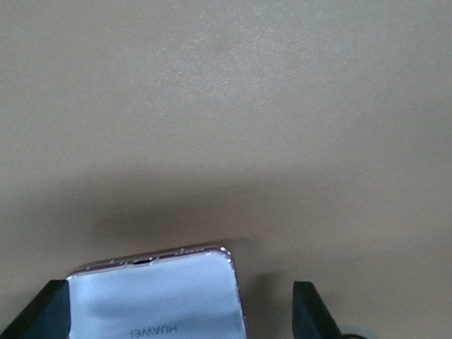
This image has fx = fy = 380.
The pale phone is at a depth of 15.2 cm.
Pointing the fingers straight at the pale phone calls for a shift of 0.9 cm to the left and 0.4 cm down.
